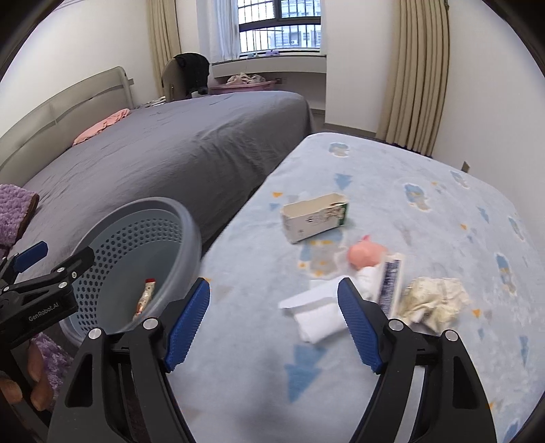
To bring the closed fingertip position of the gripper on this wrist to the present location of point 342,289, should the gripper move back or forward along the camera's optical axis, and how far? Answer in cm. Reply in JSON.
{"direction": "back", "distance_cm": 2.1}

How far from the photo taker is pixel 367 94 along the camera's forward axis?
142.1 cm

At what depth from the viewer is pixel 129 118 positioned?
121.8 cm

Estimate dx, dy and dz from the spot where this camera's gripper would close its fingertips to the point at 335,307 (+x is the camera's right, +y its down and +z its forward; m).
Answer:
(0.051, 0.027, 0.037)

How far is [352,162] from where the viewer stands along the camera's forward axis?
0.40 metres

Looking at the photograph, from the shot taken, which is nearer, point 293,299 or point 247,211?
point 293,299

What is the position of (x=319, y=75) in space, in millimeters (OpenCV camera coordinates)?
(511, -1766, 1818)

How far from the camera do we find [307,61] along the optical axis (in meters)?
1.55

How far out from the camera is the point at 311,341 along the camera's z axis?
154 millimetres

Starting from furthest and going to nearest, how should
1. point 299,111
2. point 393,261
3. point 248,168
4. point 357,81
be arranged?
point 357,81
point 299,111
point 248,168
point 393,261

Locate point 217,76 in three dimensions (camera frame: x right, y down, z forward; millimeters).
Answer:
(-707, -1940, 1998)

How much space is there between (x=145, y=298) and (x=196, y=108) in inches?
35.14

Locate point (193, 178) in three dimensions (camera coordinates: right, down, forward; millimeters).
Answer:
(-206, -139, 494)

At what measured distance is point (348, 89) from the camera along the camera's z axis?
1471 mm

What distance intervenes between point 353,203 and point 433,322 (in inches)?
8.24

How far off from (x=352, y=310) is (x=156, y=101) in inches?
100.75

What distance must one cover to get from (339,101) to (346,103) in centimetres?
7.4

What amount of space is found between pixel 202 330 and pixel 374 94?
2.02 metres

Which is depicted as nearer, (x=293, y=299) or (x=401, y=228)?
(x=293, y=299)

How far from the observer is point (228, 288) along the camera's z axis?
214mm

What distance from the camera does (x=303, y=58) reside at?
1542 millimetres

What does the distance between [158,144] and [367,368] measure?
0.65 meters

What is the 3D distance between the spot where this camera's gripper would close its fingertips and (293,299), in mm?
68

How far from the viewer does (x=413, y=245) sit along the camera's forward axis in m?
0.24

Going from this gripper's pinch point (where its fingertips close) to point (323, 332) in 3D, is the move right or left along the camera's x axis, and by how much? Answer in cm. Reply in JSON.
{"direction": "right", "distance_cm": 4.0}

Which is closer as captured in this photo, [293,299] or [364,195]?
[293,299]

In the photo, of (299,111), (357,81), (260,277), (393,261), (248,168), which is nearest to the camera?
(393,261)
